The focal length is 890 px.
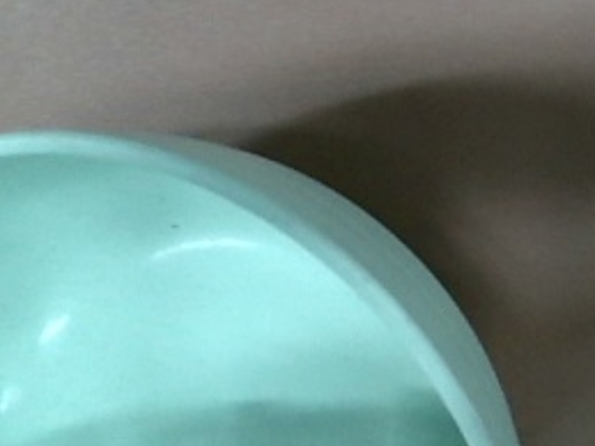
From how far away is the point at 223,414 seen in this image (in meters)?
0.20

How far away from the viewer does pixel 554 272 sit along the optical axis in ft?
0.53

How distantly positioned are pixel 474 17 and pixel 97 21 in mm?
79

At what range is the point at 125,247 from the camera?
0.19m

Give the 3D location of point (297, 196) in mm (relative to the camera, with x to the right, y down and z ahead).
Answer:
(0, -4, 138)

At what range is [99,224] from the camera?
0.18 metres

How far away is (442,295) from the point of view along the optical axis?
0.14 metres

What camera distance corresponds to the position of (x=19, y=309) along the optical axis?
7.61 inches

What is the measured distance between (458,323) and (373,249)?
20 mm

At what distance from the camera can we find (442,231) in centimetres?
16.9

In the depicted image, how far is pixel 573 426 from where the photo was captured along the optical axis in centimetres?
16.9

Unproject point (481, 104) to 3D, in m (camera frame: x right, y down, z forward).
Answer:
(0.034, -0.022, 0.159)

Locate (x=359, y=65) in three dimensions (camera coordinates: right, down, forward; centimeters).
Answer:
(1.2, -3.0, 16.7)

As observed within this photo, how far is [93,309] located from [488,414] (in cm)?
9.9

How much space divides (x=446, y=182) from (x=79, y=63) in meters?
0.08

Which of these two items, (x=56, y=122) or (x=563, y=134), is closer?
(x=563, y=134)

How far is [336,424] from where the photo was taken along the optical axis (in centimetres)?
18.4

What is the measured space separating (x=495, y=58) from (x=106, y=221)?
0.268 ft

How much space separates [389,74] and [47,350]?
0.09 m
